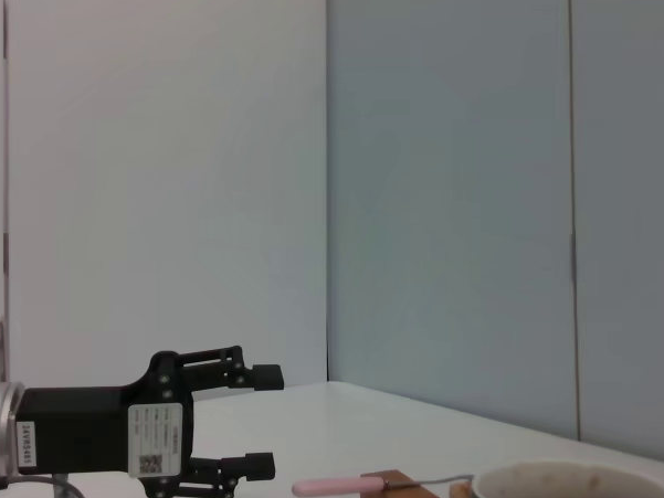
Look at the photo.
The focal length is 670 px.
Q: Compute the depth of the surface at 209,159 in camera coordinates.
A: The estimated depth of the surface at 209,159 from the camera is 873 millimetres.
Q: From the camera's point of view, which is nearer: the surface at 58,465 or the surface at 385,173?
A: Comparing the surface at 58,465 and the surface at 385,173, the smaller distance from the camera belongs to the surface at 58,465.
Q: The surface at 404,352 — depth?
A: The depth of the surface at 404,352 is 849 millimetres.
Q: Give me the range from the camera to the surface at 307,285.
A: From where the picture was taken, the surface at 307,285 is about 954 millimetres away.
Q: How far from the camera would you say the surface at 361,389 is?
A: The camera is separated from the surface at 361,389 by 904 millimetres.
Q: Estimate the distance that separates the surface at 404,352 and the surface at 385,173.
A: The vector from the surface at 404,352 to the surface at 385,173 has a length of 233 millimetres.
